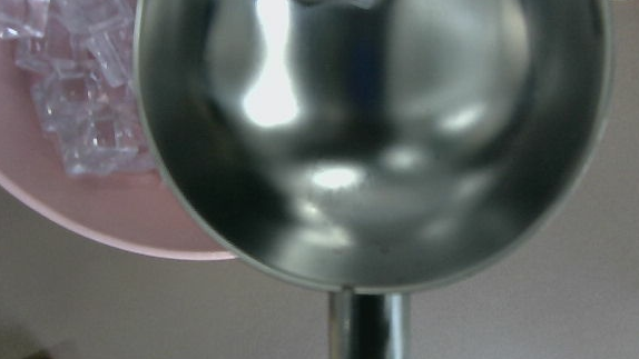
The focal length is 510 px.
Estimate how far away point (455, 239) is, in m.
0.109
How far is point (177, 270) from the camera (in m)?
0.284
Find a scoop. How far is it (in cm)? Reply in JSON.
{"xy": [371, 151], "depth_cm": 12.6}
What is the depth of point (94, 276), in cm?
27.6
